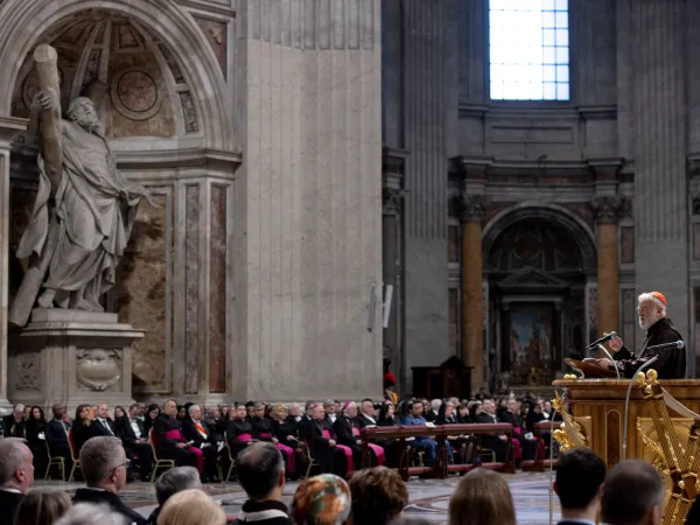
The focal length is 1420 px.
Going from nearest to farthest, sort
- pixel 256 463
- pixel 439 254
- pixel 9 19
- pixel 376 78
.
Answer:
pixel 256 463
pixel 9 19
pixel 376 78
pixel 439 254

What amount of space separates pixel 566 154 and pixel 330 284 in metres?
11.7

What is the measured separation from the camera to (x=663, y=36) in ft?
94.9

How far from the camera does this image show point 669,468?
8.57 meters

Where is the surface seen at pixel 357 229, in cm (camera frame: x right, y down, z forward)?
(11, -46, 1973)

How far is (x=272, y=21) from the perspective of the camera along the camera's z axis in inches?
770

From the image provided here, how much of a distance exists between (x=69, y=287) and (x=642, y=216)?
1453cm

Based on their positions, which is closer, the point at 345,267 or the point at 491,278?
the point at 345,267

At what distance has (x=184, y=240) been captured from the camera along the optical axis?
63.1 ft

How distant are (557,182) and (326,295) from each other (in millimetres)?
11394

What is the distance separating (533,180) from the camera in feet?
97.4

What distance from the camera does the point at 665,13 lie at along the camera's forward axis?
94.9 feet

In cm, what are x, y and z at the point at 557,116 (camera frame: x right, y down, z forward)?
(437, -309, 3002)

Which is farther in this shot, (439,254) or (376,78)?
(439,254)

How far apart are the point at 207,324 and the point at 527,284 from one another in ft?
39.3

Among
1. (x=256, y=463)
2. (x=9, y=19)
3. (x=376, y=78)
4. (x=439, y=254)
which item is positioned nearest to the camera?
(x=256, y=463)

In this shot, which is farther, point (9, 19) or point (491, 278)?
point (491, 278)

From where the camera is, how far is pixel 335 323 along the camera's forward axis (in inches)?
770

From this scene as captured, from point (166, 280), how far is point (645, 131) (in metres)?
13.2

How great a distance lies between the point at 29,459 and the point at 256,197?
1346cm

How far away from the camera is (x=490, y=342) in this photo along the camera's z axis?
29582 mm

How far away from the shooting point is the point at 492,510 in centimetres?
438

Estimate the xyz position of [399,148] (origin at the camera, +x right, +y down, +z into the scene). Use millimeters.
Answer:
(962, -2206, 27564)
